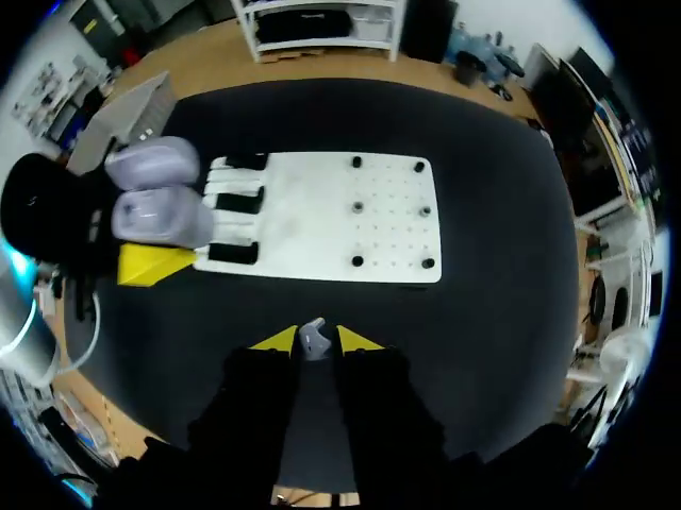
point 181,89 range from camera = 133.3 centimetres.
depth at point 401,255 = 23.9 centimetres.
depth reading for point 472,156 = 26.6 centimetres.
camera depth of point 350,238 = 24.5 centimetres.
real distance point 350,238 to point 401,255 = 6.0 centimetres.
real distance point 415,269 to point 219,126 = 35.4 centimetres.
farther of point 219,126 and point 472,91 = Point 472,91.
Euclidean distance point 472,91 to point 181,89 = 251.4 centimetres.
